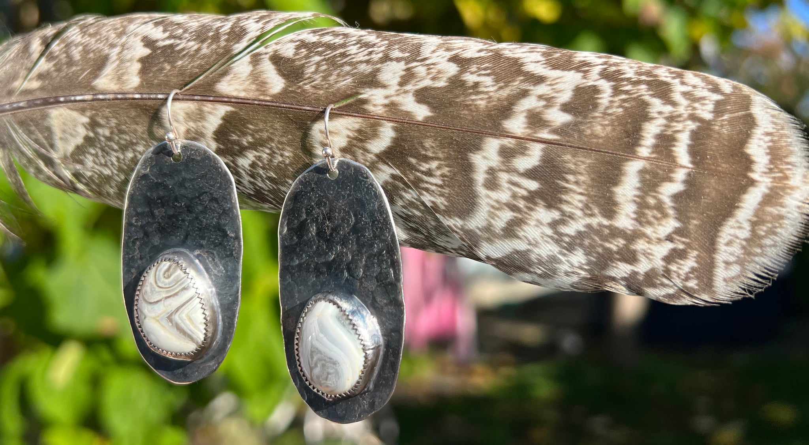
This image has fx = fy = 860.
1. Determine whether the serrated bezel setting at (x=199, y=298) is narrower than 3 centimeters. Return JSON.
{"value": true}
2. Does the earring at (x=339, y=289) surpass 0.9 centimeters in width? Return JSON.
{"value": true}
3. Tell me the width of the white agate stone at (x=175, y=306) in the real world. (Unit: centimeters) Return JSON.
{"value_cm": 1.3}
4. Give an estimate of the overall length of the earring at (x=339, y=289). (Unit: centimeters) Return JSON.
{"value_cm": 5.2}
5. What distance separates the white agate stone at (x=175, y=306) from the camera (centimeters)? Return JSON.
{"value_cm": 14.9}
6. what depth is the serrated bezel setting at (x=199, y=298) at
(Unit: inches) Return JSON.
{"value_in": 5.9}
